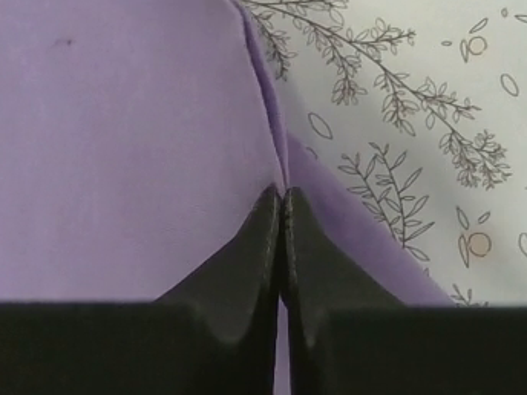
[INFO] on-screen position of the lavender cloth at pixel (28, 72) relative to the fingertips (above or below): above
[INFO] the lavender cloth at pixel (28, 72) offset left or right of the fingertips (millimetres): 90 left
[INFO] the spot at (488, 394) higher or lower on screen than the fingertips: lower
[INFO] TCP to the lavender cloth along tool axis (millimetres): 68
